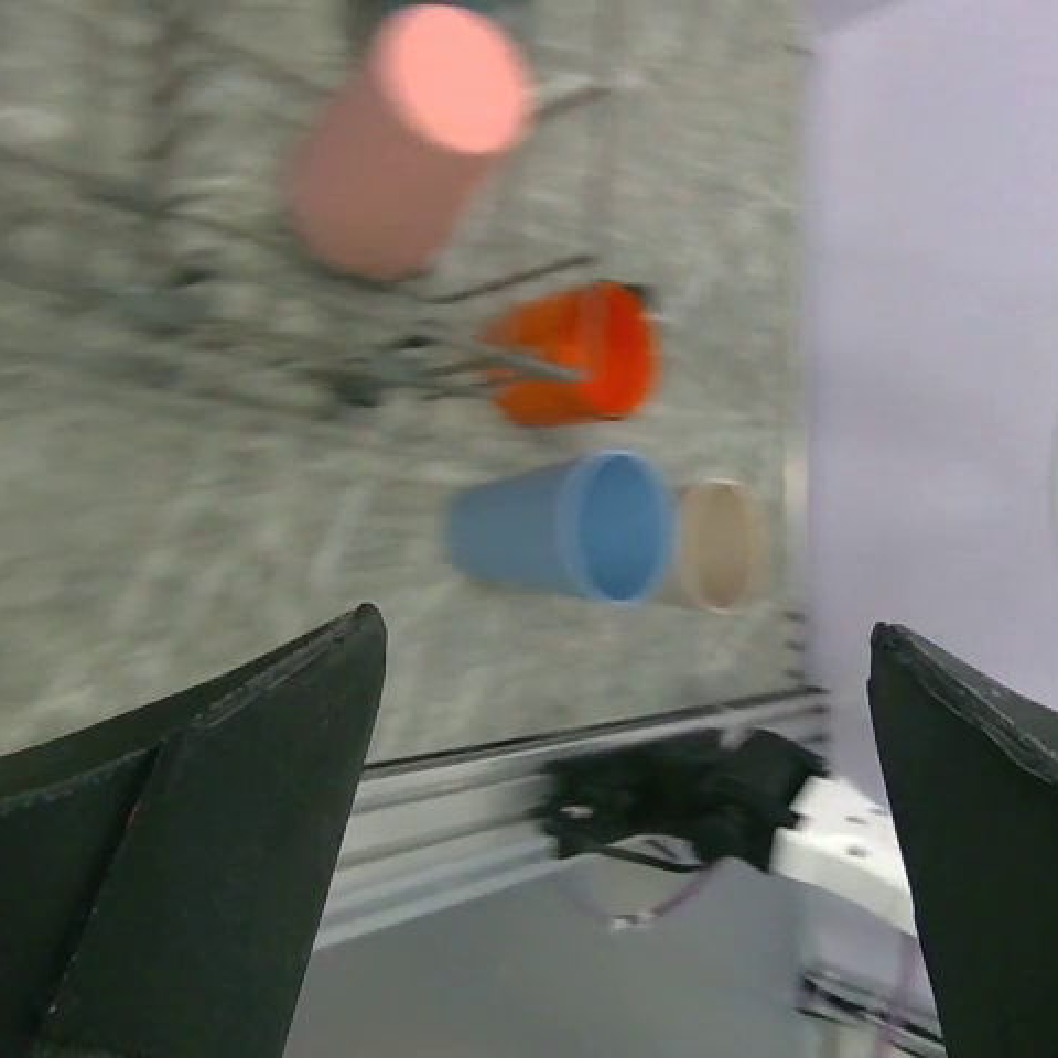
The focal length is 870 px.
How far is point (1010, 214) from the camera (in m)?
0.799
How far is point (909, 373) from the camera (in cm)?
86.0
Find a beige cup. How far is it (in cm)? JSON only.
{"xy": [724, 541], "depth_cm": 60.0}
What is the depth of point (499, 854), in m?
0.571
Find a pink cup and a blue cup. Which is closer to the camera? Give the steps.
Pink cup: at (391, 164), depth ≈ 35.6 cm
Blue cup: at (554, 516), depth ≈ 45.5 cm
Depths: 35.6 < 45.5
Closer to the camera: pink cup
